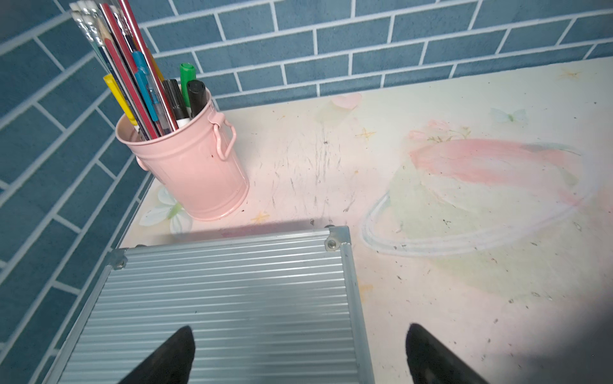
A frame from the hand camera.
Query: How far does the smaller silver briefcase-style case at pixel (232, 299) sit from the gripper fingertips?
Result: Around 8.9 centimeters.
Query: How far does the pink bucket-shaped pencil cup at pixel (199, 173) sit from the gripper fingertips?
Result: Around 17.8 centimeters.
